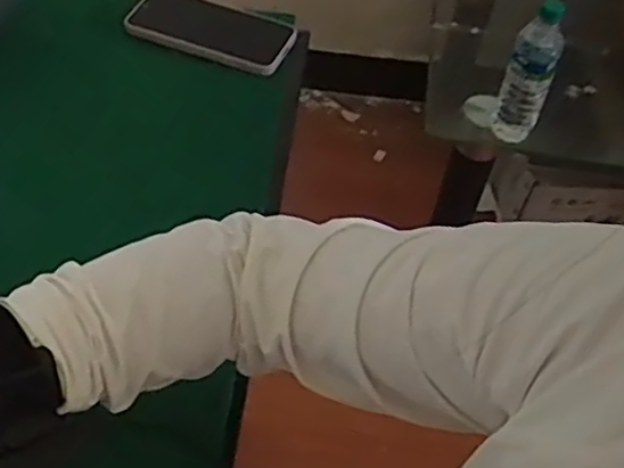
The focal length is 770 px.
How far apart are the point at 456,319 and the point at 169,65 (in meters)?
0.465

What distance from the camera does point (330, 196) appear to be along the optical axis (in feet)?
5.643

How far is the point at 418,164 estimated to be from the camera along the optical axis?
166.6 cm

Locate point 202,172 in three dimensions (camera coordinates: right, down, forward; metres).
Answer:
(-0.094, -0.053, 0.658)

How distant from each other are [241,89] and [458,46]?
77.2 cm

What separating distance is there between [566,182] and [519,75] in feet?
1.326

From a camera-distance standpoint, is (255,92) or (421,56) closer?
(255,92)

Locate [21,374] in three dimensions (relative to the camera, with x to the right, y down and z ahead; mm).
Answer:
(-133, 64, 351)

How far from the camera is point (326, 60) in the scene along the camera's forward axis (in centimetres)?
179.6

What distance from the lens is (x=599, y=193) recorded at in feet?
4.693

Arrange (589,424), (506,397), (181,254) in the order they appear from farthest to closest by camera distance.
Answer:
(181,254) > (506,397) > (589,424)

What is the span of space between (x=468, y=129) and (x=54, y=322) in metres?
0.919

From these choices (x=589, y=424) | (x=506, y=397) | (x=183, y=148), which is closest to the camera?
(x=589, y=424)

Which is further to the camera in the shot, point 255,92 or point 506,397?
point 255,92

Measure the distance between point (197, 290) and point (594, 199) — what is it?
1.206 meters

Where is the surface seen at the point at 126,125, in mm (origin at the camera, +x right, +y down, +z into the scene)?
(-164, -96, 679)

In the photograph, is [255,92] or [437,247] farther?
[255,92]

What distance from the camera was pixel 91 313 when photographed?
372 millimetres

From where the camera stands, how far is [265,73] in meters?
0.708

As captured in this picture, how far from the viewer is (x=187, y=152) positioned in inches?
26.13

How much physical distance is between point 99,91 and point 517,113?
643 millimetres

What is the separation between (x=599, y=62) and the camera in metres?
1.234

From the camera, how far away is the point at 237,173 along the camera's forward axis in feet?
2.125
